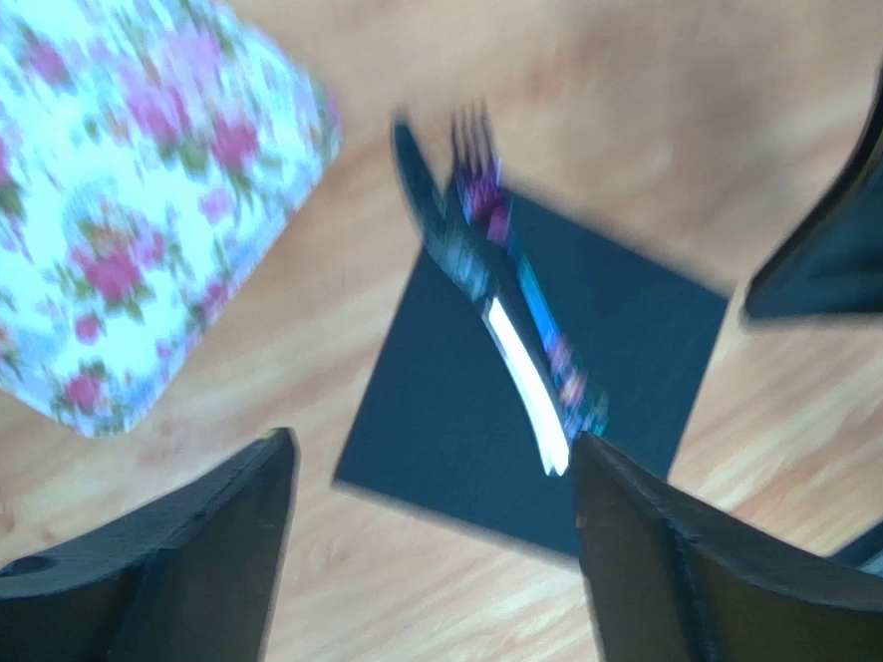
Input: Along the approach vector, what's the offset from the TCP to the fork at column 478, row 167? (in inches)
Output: 9.8 in more.
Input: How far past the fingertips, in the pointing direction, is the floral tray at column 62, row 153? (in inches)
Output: 8.1 in more.
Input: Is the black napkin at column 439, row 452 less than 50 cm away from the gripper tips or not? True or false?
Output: true
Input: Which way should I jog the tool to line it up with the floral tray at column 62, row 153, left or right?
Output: Confirmed: left.
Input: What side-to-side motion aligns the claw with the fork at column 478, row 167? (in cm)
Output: It comes to 2.3 cm right.
